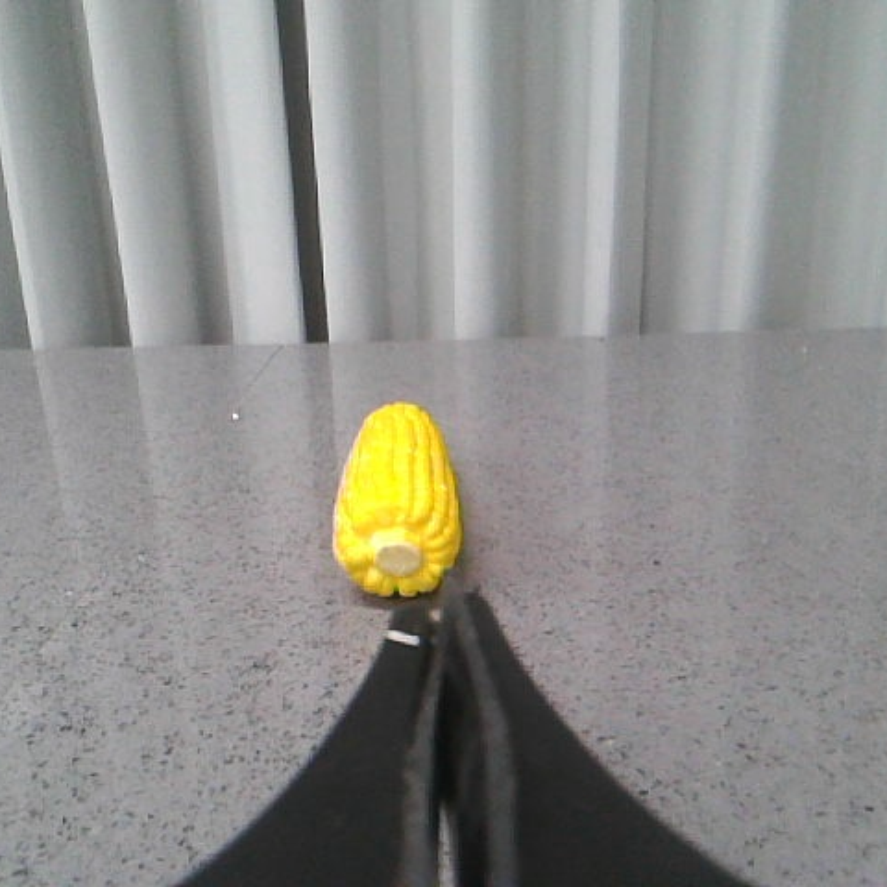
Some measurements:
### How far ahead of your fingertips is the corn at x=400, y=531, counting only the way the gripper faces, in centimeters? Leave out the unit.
20.8

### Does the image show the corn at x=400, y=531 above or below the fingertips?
above

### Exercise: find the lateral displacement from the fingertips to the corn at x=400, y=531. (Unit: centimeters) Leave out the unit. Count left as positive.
1.5

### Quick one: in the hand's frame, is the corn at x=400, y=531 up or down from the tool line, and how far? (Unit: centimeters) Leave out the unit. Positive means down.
8.8

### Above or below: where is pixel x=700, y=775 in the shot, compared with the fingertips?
below

